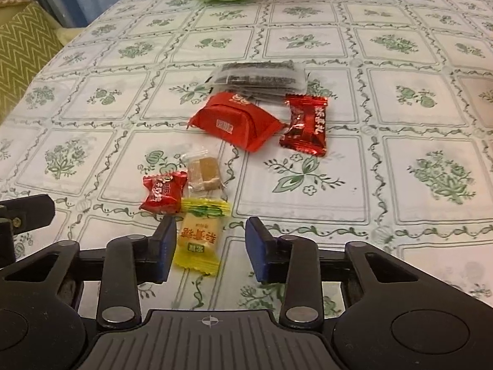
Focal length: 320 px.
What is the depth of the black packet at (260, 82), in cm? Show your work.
True size ≈ 8.4 cm
Edge pixels: (206, 84), (306, 81)
Size in pixels = √((306 - 206)² + (84 - 81)²) = 100 px
Depth = focal length · true size / size in pixels = 320 · 8.4 / 100 = 26.9 cm
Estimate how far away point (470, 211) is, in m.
0.145
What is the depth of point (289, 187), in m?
0.194
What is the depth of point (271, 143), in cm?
22.3
